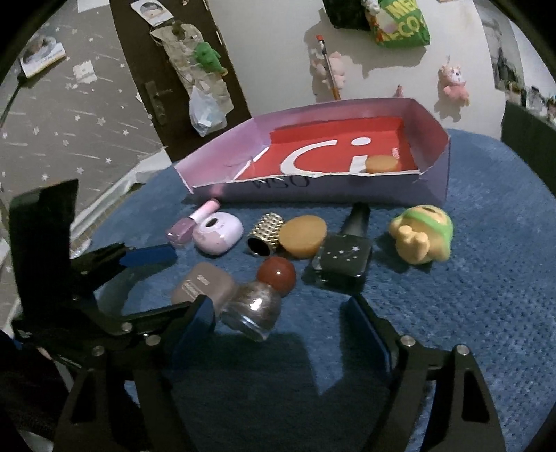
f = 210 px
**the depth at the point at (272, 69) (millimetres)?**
1075 millimetres.

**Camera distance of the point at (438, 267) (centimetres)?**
11.4 centimetres.

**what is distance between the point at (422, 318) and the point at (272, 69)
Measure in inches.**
60.7 inches.

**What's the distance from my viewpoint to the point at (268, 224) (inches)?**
6.7 inches.

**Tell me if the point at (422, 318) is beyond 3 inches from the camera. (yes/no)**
Yes.

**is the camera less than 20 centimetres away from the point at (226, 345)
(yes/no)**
Yes.

